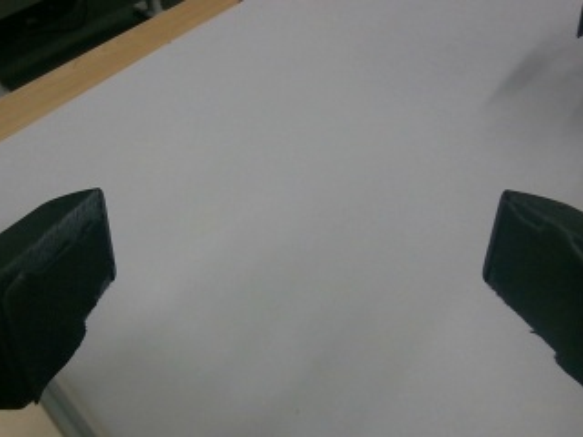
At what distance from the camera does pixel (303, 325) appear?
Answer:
23.2 centimetres
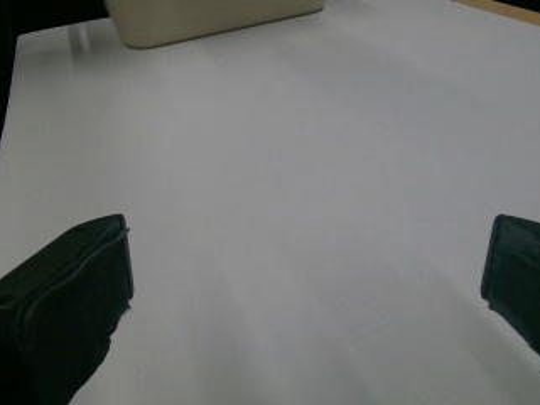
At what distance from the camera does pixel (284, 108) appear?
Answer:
27.8 centimetres
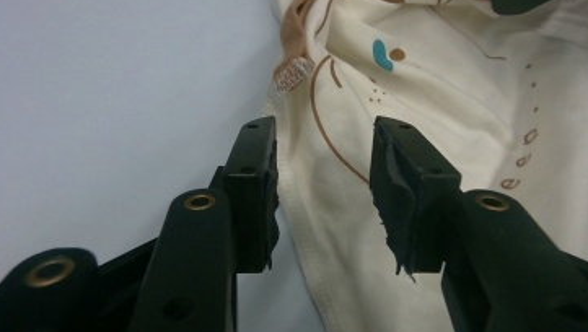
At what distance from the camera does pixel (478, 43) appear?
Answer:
18.0 centimetres
